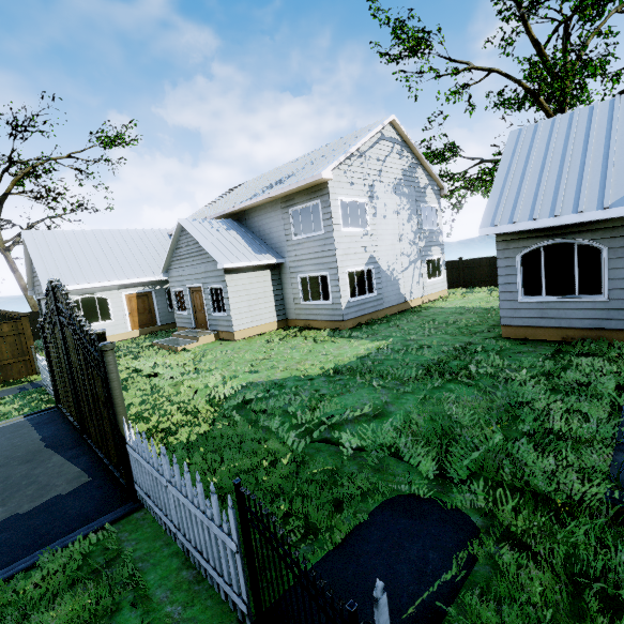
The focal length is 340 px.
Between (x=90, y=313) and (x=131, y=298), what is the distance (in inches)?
85.0

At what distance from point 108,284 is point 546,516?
2045cm

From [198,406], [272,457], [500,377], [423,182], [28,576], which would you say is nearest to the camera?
[28,576]

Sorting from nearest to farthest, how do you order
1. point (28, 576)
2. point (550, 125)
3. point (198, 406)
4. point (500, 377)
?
point (28, 576), point (500, 377), point (198, 406), point (550, 125)

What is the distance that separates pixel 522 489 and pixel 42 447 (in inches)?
355

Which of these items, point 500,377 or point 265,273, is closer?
point 500,377

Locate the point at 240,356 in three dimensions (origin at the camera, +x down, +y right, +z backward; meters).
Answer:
(1.59, -2.56, -12.32)

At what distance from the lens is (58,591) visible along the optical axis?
362 cm

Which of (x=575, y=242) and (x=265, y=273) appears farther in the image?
(x=265, y=273)

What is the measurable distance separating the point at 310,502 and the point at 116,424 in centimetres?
306

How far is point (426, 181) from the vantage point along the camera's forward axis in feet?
63.1

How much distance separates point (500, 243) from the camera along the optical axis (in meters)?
9.84

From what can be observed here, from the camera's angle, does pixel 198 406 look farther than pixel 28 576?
Yes

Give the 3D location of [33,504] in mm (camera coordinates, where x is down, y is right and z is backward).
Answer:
(2994, -4337, -5477)

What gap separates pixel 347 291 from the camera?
47.8 ft

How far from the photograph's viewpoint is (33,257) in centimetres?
1783

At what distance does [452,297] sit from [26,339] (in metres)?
20.4

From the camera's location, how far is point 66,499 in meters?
5.50

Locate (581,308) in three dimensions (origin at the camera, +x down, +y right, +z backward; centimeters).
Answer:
(-10, 701, -876)

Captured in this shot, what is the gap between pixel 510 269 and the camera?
32.1 ft

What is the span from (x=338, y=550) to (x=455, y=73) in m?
20.5

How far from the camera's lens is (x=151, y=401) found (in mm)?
9054

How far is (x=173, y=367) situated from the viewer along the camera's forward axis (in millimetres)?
11746
